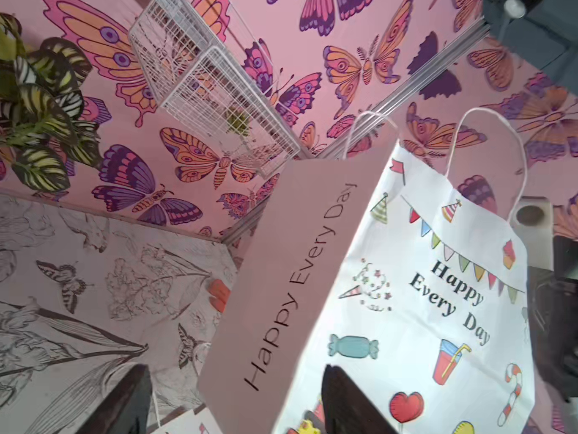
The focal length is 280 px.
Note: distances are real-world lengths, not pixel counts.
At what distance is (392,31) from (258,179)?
46.0 cm

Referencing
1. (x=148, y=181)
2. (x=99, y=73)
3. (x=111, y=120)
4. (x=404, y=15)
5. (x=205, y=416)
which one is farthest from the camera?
(x=404, y=15)

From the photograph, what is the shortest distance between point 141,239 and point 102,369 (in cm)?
29.8

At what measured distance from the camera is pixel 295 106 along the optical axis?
2.334 feet

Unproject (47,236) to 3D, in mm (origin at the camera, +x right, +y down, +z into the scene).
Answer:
(-412, 31, 424)

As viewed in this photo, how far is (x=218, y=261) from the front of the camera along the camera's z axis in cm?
86.5

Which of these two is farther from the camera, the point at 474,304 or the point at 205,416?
the point at 205,416

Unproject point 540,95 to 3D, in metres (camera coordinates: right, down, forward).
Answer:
(0.580, -0.268, 0.793)

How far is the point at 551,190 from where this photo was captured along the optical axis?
0.750 meters

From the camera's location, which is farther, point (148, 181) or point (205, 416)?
point (148, 181)

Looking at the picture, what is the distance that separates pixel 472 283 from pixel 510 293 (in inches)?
2.07

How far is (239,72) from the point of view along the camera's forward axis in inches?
19.61

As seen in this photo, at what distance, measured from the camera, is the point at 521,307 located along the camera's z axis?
285 millimetres

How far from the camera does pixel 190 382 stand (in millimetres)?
518

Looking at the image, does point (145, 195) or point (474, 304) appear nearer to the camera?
point (474, 304)

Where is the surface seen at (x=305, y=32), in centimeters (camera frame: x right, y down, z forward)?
(2.7, -33.8, 57.6)

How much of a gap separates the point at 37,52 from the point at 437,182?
41.8 cm

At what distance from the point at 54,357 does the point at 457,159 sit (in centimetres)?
94.3

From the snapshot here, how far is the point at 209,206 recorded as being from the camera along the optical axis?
814 millimetres

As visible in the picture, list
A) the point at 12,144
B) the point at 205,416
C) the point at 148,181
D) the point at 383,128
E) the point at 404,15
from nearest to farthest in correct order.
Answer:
the point at 12,144
the point at 205,416
the point at 148,181
the point at 404,15
the point at 383,128

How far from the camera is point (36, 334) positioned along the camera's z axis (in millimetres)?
334

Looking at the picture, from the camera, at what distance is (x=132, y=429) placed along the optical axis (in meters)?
0.060

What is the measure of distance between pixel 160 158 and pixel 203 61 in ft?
0.735
